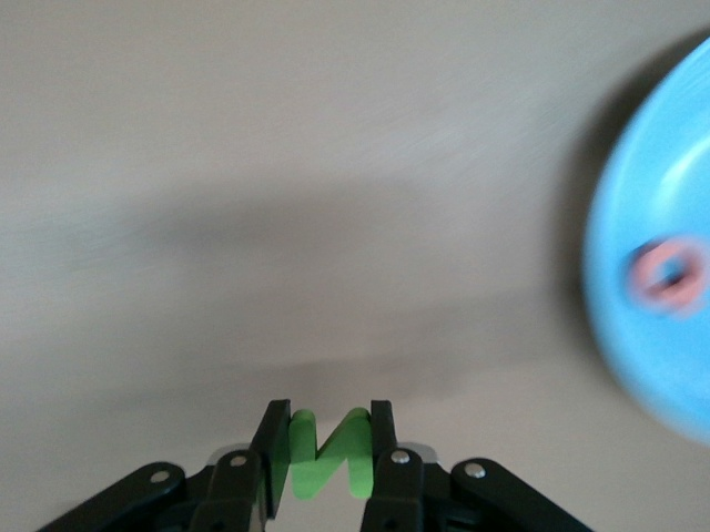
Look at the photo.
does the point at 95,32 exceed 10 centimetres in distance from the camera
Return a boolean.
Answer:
True
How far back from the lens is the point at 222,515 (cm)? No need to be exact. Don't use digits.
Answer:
Nine centimetres
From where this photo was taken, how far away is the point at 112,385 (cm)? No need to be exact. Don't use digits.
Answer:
Twenty-two centimetres
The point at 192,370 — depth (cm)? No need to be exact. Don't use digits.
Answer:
Twenty-one centimetres
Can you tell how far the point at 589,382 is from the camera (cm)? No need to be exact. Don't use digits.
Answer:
Twenty-one centimetres
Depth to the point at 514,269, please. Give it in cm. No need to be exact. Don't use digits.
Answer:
Twenty centimetres
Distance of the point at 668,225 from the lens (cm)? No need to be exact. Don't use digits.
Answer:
Nineteen centimetres
